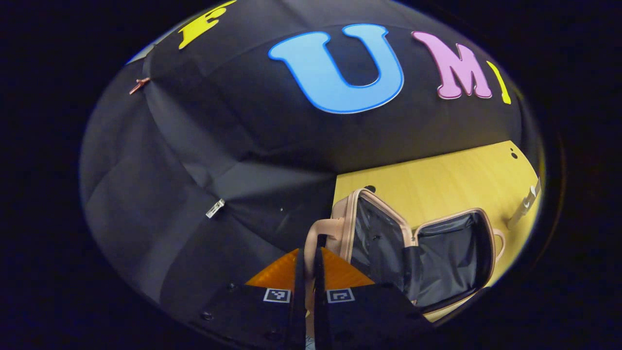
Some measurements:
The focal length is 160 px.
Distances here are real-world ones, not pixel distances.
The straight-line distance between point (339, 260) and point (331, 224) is 5.2 cm.
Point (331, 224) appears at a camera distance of 15.3 cm.
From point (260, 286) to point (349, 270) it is 6.0 cm.
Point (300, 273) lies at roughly 8.7 cm from the camera.
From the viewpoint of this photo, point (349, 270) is 9.0 cm away.
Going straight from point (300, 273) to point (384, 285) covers 5.5 cm.
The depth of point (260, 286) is 6.8 cm.
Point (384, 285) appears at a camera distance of 6.2 cm.
